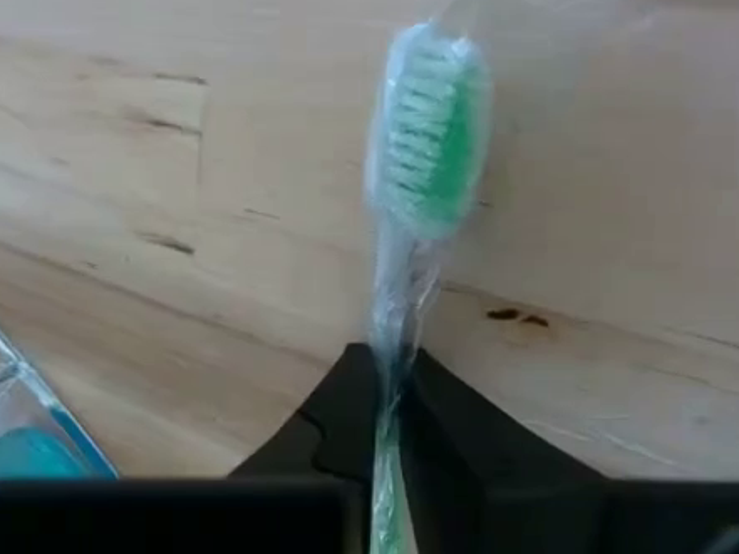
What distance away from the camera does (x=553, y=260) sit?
0.298 ft

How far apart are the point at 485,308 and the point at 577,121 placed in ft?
0.11

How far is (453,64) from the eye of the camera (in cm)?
8.5

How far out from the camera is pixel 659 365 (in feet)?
0.30

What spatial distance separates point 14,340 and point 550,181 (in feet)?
0.48

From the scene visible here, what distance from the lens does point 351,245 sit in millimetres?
103

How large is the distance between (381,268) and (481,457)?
1.75 inches

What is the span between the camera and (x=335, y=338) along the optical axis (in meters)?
0.11

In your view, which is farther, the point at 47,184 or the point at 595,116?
the point at 47,184

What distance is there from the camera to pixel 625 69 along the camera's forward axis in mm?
80

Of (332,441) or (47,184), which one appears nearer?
(332,441)

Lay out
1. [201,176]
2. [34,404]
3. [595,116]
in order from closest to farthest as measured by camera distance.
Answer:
[595,116] < [201,176] < [34,404]

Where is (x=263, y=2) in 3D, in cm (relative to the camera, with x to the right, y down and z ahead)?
(-1.9, -4.8, 9.4)

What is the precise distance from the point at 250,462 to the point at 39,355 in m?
0.11

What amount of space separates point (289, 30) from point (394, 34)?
19mm

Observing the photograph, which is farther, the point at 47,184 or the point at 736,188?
the point at 47,184

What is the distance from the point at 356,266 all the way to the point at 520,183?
0.109ft

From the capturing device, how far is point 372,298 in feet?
0.34

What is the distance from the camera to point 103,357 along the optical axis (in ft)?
0.45

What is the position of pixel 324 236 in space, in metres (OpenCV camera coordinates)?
(-0.009, -0.008, 0.104)

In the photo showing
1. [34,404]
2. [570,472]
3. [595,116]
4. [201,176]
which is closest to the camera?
[570,472]

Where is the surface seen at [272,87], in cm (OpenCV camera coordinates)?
(-1.8, -3.4, 9.8)

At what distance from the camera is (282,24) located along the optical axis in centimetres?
9.4
